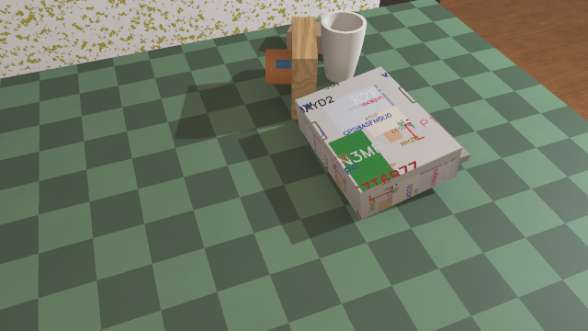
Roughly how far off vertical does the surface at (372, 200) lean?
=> approx. 0 deg
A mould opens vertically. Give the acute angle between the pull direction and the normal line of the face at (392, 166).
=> approx. 8 deg
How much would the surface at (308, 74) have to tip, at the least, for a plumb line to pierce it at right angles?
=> approx. 90 deg
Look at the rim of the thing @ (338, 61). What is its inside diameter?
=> approx. 5.0cm
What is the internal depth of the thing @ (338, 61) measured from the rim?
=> approx. 7.7cm
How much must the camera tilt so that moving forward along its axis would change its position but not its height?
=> approx. 46 deg
